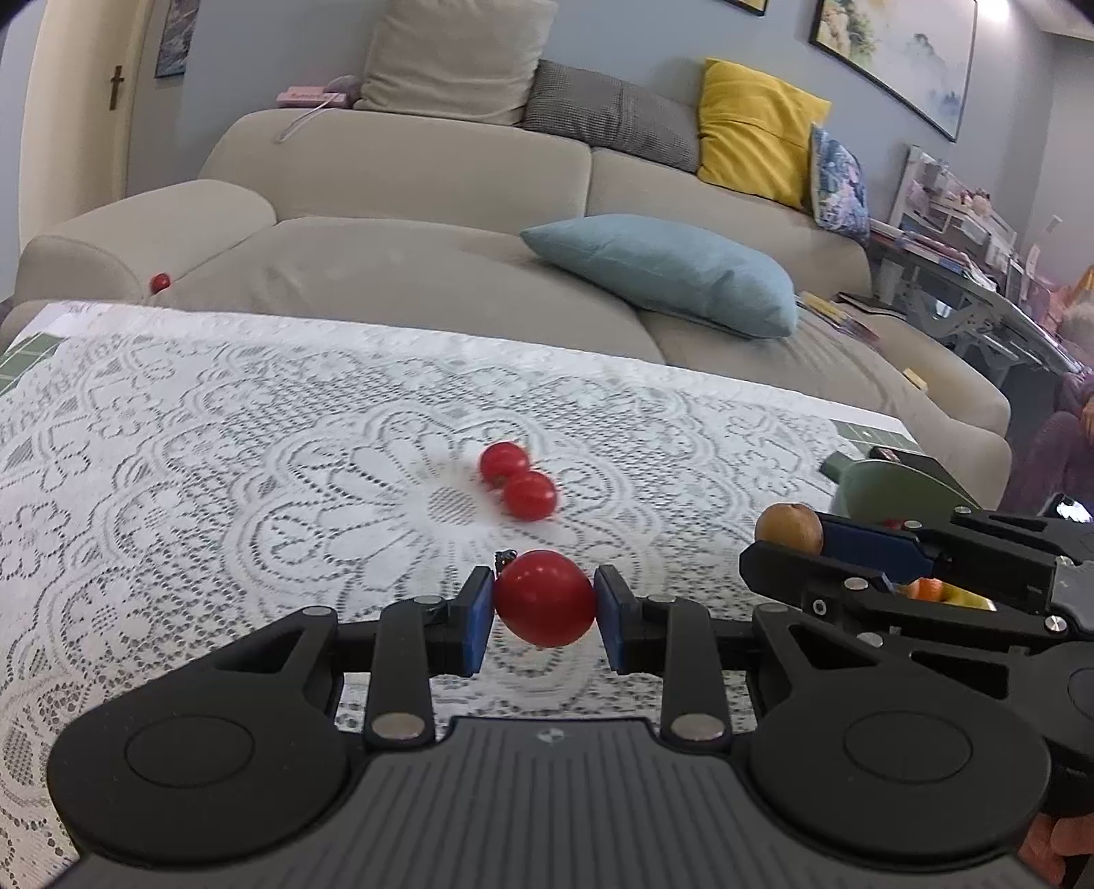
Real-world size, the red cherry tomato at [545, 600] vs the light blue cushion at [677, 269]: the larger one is the light blue cushion.
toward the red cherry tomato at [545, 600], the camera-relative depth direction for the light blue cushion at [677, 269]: closer
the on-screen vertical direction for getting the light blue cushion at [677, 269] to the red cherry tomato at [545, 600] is down
